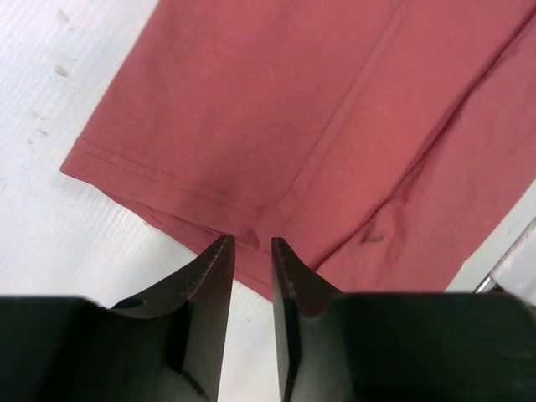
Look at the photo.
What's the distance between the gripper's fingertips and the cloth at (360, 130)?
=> Approximately 12.0 centimetres.
